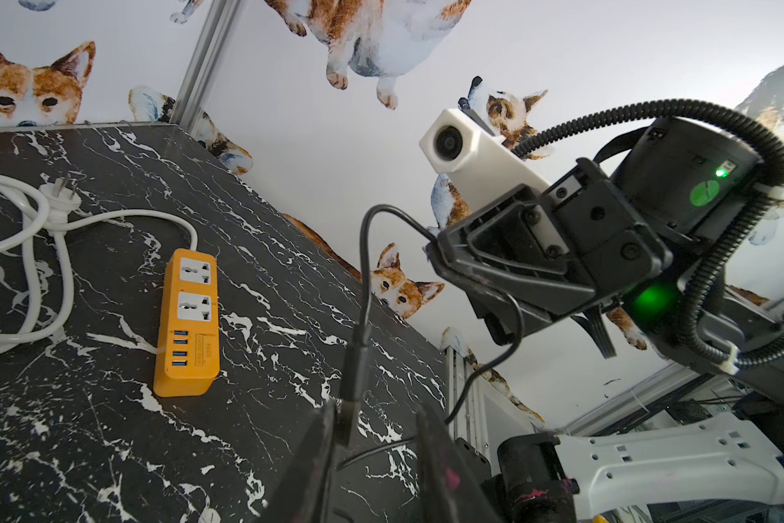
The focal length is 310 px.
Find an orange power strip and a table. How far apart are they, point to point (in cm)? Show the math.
Orange power strip: pixel (188, 327), depth ~ 32.6 cm
Table: pixel (61, 429), depth ~ 24.3 cm
Gap in the image plane ~ 7.2 cm
Depth gap = 32.6 - 24.3 = 8.3 cm
Distance = sqrt(gap in the image plane**2 + depth gap**2) = sqrt(7.2**2 + 8.3**2) = 11.0 cm
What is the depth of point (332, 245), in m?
0.689
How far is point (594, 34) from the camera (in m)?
0.463
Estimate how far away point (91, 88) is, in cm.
47.6
